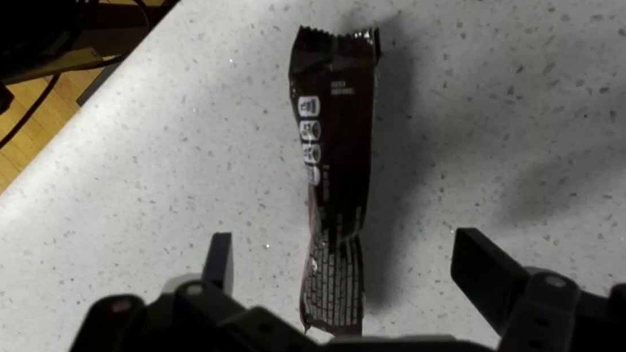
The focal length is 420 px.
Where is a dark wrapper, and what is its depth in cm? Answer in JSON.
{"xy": [333, 60], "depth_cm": 14.1}
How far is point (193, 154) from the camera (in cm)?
19.5
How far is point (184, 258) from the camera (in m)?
0.221
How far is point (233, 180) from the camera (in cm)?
19.7
